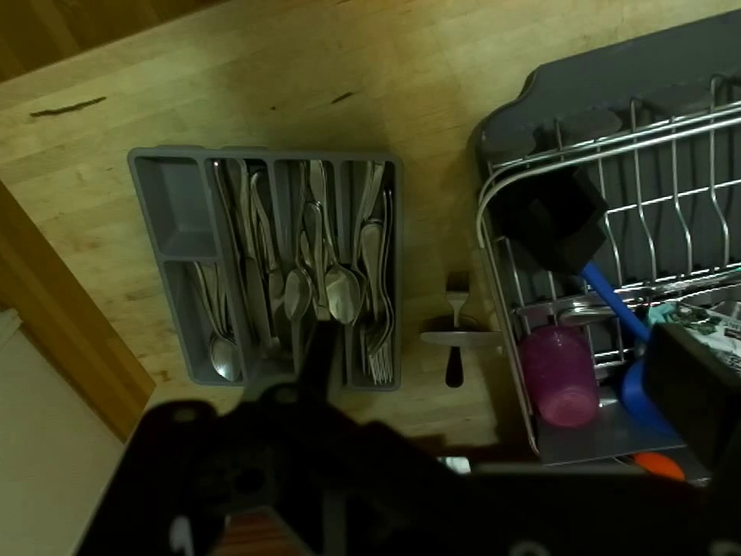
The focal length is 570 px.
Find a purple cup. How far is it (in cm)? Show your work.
Pixel: (559, 377)
Opposite edges: (549, 326), (569, 427)
Size in the image = sqrt((569 - 549)^2 + (427 - 326)^2) = 103 px
Physical size ≈ 10.1 cm
Depth = focal length * physical size / size in the image = 570 * 10.1 / 103 = 55.9 cm
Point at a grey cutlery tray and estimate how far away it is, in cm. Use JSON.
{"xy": [182, 203], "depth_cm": 59.6}
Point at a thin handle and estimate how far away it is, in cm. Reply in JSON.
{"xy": [453, 371], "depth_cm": 71.3}
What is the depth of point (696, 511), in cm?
7.6
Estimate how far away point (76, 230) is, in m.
0.627
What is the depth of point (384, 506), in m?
0.082
